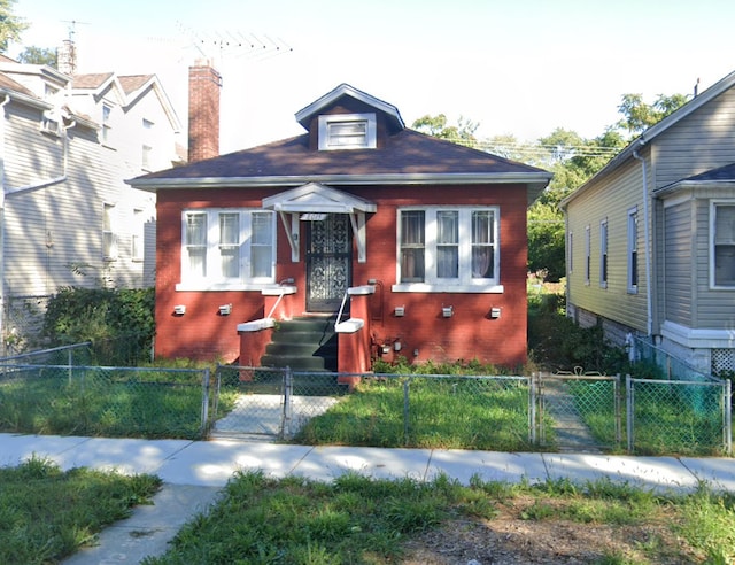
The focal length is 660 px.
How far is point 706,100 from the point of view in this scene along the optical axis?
482 inches

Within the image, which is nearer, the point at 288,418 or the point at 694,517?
the point at 694,517

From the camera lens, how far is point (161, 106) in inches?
1002

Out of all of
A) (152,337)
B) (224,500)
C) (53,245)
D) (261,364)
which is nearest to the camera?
(224,500)

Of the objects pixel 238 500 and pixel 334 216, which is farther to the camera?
pixel 334 216

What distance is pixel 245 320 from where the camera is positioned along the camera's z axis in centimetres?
1391

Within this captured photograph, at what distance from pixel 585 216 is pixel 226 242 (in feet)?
37.7

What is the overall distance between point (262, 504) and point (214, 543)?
87cm

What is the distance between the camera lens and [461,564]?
477 centimetres

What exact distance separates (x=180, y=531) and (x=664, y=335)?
10.4 meters

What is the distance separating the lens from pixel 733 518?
17.3ft

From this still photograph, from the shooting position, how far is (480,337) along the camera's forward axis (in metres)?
13.2

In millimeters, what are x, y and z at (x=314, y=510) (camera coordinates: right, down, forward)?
(-467, 1995, 5742)

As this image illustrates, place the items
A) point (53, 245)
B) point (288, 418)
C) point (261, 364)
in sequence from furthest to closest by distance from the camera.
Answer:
point (53, 245) → point (261, 364) → point (288, 418)

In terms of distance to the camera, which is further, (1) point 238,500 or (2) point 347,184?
(2) point 347,184

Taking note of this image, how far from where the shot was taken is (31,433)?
8.68 meters

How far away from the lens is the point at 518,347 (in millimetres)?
13125

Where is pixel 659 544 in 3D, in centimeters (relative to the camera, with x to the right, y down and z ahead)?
(225, 202, 504)

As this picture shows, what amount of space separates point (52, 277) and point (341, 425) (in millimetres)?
12510

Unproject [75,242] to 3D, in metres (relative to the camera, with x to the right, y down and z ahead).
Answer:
(-8.43, -1.14, 18.94)

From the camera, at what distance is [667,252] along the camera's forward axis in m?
12.7

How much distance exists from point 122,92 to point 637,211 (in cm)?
1686

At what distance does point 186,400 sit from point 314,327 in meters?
3.55
